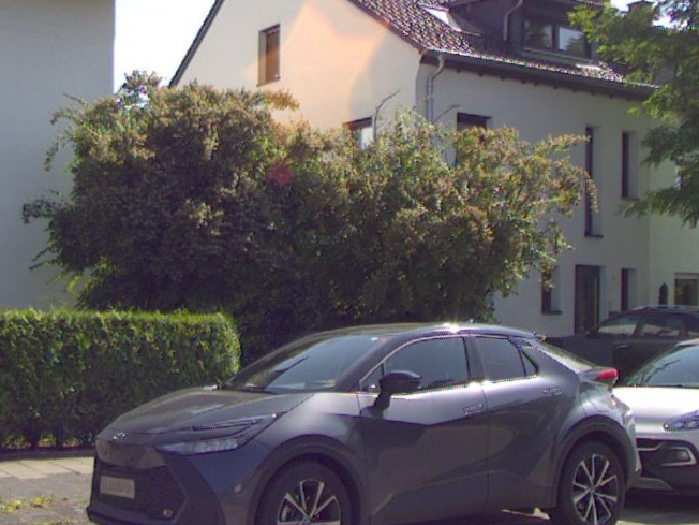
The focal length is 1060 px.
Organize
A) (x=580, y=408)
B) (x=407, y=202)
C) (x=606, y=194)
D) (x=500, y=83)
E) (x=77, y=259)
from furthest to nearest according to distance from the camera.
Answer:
(x=606, y=194) → (x=500, y=83) → (x=77, y=259) → (x=407, y=202) → (x=580, y=408)

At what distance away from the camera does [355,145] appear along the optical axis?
15722 mm

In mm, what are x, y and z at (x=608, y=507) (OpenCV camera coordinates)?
(1910, 1782, 8331)

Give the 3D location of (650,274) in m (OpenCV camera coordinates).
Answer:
(6.94, 0.30, 26.54)

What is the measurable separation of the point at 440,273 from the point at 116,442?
9355 millimetres

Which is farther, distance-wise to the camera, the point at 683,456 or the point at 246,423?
the point at 683,456

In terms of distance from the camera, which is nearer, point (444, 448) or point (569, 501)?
point (444, 448)

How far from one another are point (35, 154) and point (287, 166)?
14.5 feet

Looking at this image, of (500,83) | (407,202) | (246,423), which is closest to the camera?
(246,423)

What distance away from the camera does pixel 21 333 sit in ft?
34.8

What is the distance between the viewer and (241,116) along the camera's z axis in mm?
14714

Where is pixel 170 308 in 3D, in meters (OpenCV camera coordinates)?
(-2.03, 0.50, 11.78)

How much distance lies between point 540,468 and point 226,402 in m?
2.67

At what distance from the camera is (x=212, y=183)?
1433 centimetres

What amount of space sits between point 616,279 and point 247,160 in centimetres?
1388

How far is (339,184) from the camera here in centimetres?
1440

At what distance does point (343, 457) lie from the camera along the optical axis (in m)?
6.74

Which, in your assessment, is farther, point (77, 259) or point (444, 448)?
point (77, 259)

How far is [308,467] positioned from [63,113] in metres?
11.1

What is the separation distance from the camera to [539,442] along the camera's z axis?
7944mm

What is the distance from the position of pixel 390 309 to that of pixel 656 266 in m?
12.7

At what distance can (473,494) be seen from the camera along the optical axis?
8.62 meters

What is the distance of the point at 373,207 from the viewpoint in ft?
50.0
